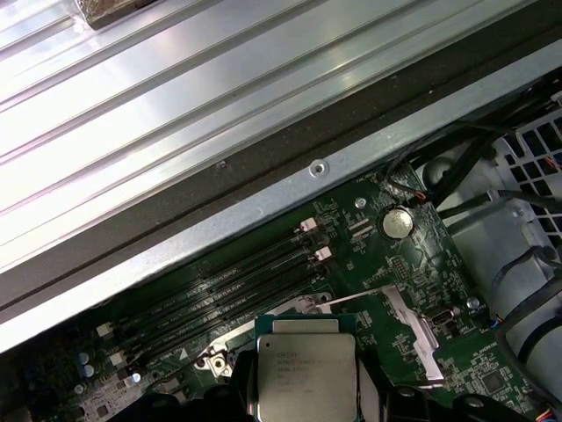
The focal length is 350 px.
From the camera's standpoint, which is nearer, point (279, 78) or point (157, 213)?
point (157, 213)

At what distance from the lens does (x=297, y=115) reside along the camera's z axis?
255 mm

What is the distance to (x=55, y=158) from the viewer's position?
25.8 centimetres

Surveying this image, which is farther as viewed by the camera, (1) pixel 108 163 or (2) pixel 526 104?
(1) pixel 108 163

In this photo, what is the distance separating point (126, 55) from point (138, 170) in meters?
0.090

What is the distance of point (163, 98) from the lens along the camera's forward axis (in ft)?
0.849

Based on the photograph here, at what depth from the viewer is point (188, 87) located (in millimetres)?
259

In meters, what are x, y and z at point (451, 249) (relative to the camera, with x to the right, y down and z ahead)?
(0.117, 0.023, 0.235)

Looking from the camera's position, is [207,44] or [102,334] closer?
[102,334]

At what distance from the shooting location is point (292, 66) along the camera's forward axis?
258mm

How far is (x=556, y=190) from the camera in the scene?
214 mm

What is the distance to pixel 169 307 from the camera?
237mm

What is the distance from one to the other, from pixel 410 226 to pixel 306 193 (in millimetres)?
163

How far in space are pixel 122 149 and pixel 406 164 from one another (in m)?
0.205

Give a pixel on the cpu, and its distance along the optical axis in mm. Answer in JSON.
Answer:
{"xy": [305, 374], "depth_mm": 147}

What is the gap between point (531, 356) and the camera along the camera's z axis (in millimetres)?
237

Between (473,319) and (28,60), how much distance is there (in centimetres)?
37.5

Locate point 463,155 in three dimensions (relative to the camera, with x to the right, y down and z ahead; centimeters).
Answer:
(13.1, -4.4, 24.7)
